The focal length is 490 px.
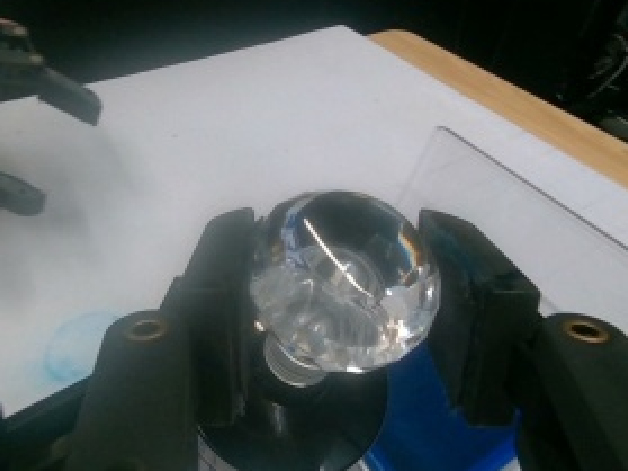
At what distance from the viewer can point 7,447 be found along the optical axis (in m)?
0.060

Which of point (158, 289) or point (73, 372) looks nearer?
point (73, 372)

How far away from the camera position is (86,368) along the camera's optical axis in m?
0.249

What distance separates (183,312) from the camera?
76mm

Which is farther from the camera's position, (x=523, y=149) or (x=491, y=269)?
(x=523, y=149)

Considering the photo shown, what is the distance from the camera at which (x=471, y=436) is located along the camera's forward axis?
0.220m

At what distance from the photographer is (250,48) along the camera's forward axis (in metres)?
0.537

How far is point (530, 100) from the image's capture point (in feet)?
1.703

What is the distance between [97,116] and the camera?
1.051 feet

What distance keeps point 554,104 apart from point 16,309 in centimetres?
173.7

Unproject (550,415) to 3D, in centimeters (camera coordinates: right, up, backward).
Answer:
(3.3, -2.5, -6.9)

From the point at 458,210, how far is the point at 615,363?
7.93 inches

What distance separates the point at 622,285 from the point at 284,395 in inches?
6.53

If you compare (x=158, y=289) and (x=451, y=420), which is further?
(x=158, y=289)

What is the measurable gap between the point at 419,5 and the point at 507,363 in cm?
153.6

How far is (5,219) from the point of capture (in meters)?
0.324

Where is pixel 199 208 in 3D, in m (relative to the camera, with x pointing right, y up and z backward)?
(-0.082, 0.019, -0.344)

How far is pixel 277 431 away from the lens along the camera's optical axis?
4.26 inches

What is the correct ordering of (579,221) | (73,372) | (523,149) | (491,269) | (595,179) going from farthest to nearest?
(523,149) → (595,179) → (73,372) → (579,221) → (491,269)

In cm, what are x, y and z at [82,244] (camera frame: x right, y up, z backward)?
(-15.2, -0.6, -31.2)

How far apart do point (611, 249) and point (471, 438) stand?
101 millimetres

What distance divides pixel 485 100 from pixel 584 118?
148.6 cm

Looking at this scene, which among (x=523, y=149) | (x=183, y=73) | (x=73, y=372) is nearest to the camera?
(x=73, y=372)
